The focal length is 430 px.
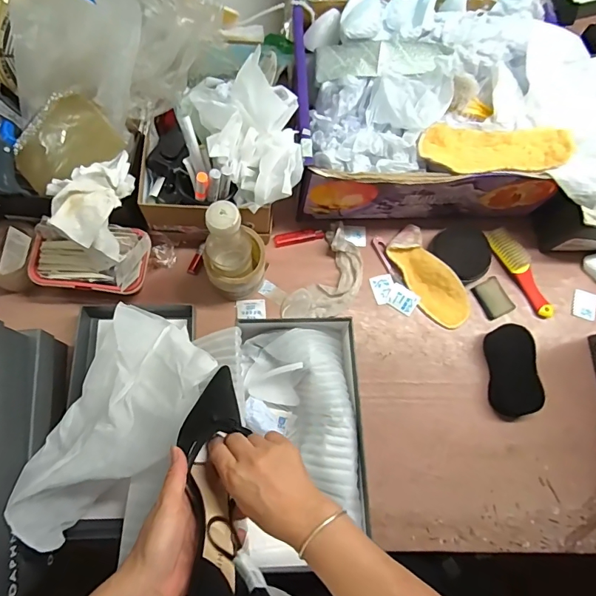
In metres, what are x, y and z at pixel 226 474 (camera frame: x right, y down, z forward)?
(-0.068, 0.166, 0.399)

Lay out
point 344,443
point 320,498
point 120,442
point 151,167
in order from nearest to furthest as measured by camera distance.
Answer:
point 320,498 < point 120,442 < point 344,443 < point 151,167

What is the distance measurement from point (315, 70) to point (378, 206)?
0.234 metres

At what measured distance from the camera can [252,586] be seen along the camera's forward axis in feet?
1.112

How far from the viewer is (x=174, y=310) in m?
0.619

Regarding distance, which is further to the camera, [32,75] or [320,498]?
[32,75]

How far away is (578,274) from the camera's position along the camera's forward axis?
2.386 ft

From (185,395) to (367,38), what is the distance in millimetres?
553

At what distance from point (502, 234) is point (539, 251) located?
0.088 meters

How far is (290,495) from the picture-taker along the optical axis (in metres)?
0.399

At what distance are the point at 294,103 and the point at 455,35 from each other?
0.866ft

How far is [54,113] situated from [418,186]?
0.520 meters

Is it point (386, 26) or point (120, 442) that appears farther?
point (386, 26)

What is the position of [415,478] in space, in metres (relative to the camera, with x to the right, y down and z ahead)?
(0.164, 0.254, 0.616)

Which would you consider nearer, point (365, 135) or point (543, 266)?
point (365, 135)

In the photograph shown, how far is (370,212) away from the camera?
69.5 cm

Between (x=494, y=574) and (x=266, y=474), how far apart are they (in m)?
1.064

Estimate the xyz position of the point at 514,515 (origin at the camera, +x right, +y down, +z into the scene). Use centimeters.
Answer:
(29.3, 29.6, 60.7)

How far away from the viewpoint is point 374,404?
0.644m

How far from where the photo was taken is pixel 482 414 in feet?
2.129

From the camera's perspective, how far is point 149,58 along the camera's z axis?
552mm

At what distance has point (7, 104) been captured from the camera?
21.98 inches

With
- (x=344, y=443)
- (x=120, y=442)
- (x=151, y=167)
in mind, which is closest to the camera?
(x=120, y=442)
